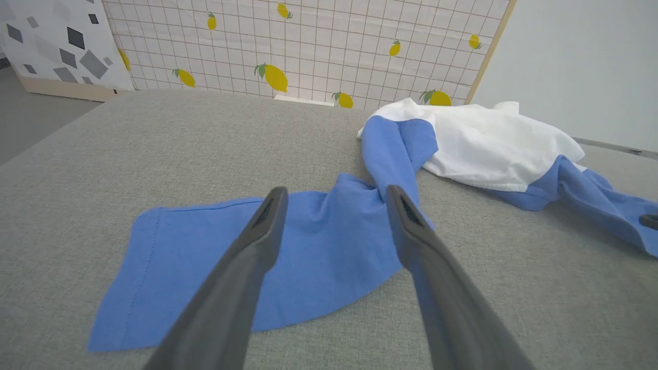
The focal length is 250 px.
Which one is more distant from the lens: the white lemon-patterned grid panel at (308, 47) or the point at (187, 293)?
the white lemon-patterned grid panel at (308, 47)
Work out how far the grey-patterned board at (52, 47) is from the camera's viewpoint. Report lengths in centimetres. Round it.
approximately 88 cm
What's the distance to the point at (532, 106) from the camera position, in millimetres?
approximately 1022 mm
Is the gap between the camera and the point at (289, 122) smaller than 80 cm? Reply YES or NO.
YES
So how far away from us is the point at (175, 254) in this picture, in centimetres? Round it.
approximately 18 cm
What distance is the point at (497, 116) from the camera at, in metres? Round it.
approximately 0.32 m
